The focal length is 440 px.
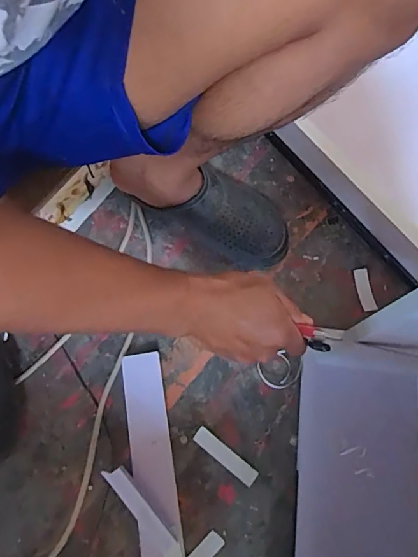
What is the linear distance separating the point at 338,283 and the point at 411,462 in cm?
23.9

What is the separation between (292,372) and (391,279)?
196 mm

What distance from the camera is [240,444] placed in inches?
22.04

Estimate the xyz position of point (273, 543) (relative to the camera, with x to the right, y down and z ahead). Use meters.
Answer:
(0.074, 0.307, 0.522)

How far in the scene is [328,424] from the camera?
0.586 m

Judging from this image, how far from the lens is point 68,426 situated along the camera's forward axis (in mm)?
552

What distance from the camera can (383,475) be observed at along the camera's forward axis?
1.816 feet

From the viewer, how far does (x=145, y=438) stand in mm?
539

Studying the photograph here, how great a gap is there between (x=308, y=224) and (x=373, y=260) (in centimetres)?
10.6

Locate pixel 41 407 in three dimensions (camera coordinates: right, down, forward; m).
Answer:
(-0.210, 0.162, 0.557)

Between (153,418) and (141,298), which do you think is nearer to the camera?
(141,298)

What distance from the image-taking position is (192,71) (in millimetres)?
326

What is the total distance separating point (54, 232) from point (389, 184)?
57.7 centimetres

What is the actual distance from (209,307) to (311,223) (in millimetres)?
319

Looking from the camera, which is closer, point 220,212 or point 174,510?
point 174,510

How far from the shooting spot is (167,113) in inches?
14.99

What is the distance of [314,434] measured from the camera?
58.8cm

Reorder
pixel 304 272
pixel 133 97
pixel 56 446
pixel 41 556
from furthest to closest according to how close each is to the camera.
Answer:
1. pixel 304 272
2. pixel 56 446
3. pixel 41 556
4. pixel 133 97

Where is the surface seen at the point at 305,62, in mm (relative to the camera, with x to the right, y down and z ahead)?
(70, -156, 312)

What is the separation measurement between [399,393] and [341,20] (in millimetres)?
446

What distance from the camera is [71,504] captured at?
0.523m

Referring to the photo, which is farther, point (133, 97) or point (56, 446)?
point (56, 446)

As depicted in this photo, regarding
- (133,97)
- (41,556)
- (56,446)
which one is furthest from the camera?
(56,446)
